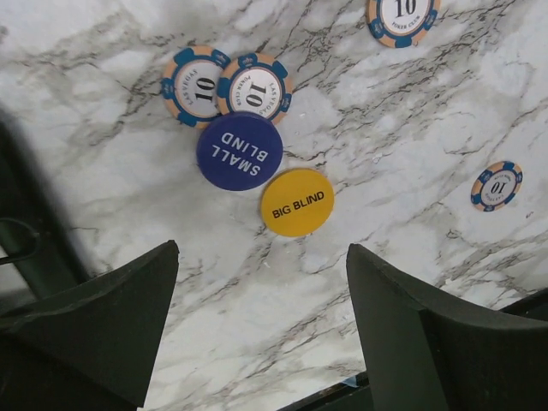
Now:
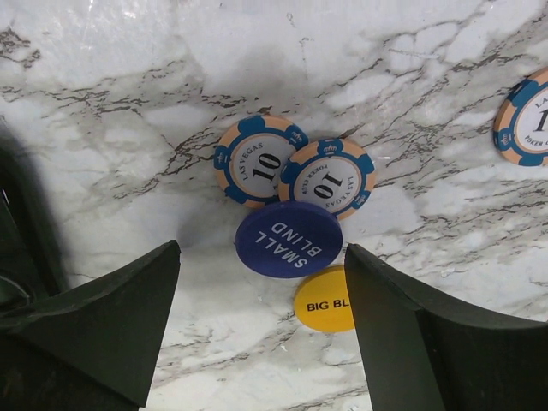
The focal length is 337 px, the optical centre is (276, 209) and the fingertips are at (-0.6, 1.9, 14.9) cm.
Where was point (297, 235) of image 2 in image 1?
[244, 142]
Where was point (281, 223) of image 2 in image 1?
[228, 133]
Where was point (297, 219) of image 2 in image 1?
[240, 127]
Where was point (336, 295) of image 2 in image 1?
[293, 197]
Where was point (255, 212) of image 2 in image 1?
[205, 129]
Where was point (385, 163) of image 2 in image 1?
[296, 68]
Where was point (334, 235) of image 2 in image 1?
[273, 136]
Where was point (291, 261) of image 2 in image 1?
[247, 170]
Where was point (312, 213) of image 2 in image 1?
[249, 118]
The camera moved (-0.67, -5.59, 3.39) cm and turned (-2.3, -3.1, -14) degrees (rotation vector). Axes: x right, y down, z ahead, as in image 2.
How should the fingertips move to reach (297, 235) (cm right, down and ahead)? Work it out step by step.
Match in image 1: (244, 142)
Lens distortion: small
Without the rotation = (244, 142) rotated by (2.3, 3.1, 14) degrees = (281, 125)
Disparity in y = 125 - 235 = -110 px
Pixels from centre = 125 - 209 = -84 px
Depth = (focal length · move down - pixels from centre · move ahead) / disparity = (337 · (-5.59) - (-84) · 3.39) / (-110) = (-1883.83 - (-284.76)) / (-110) = -1599.07 / (-110) = 14.5 cm
Right of the camera = (x - centre x) · depth / focal length = (297 - 276) · 14.5 / 337 = 0.9 cm
Down from the camera = (y - centre y) · depth / focal length = (235 - 209) · 14.5 / 337 = 1.1 cm
From the fingertips = (right, down, depth) - fingertips = (0.9, 1.1, 14.5) - (-0.6, 1.9, 14.9) = (1.5, -0.8, -0.4) cm
If I closed now, would that point be between the fingertips? yes
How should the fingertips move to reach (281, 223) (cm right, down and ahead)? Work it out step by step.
Match in image 1: (228, 133)
Lens distortion: small
Without the rotation = (228, 133) rotated by (2.3, 3.1, 14) degrees = (267, 112)
Disparity in y = 112 - 223 = -111 px
Pixels from centre = 112 - 209 = -97 px
Depth = (focal length · move down - pixels from centre · move ahead) / disparity = (337 · (-5.59) - (-97) · 3.39) / (-111) = (-1883.83 - (-328.83)) / (-111) = -1555 / (-111) = 14.0 cm
Right of the camera = (x - centre x) · depth / focal length = (281 - 276) · 14.0 / 337 = 0.2 cm
Down from the camera = (y - centre y) · depth / focal length = (223 - 209) · 14.0 / 337 = 0.6 cm
From the fingertips = (right, down, depth) - fingertips = (0.2, 0.6, 14.0) - (-0.6, 1.9, 14.9) = (0.8, -1.3, -0.9) cm
If I closed now, would that point be between the fingertips? maybe
